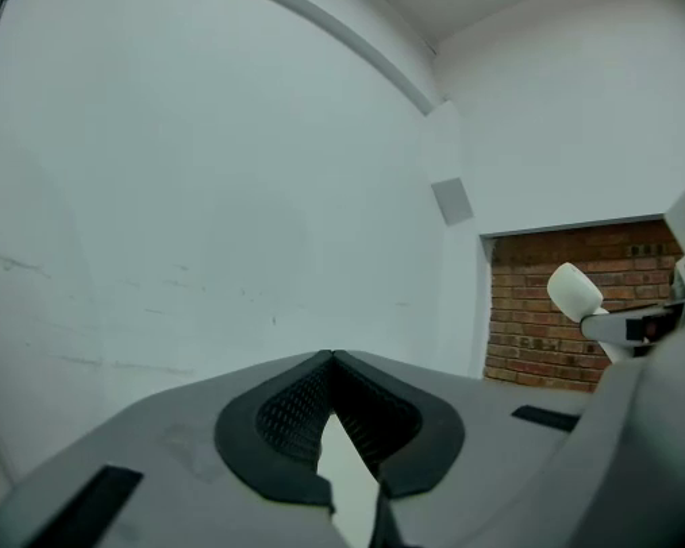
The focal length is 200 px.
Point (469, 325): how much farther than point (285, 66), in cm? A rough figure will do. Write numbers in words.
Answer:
forty-three centimetres
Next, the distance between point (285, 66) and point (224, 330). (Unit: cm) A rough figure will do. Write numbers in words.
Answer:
seventy-one centimetres
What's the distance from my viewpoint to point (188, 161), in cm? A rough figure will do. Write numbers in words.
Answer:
twenty-nine centimetres
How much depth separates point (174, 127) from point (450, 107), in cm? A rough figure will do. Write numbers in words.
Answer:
fifty-four centimetres
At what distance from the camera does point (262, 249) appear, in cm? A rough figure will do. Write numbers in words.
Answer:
forty centimetres
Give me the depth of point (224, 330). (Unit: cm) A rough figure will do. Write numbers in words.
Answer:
thirty-five centimetres
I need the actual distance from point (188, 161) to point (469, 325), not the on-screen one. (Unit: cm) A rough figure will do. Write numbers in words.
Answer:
one hundred ten centimetres
